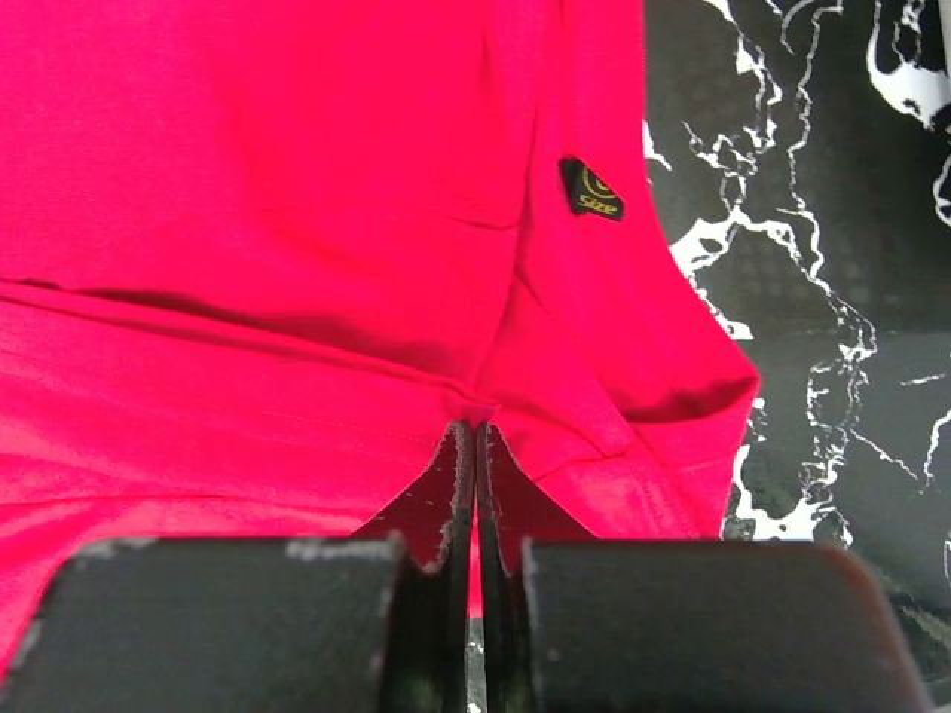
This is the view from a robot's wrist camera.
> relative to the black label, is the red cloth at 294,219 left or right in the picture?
Left.
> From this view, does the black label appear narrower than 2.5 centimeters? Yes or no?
Yes.
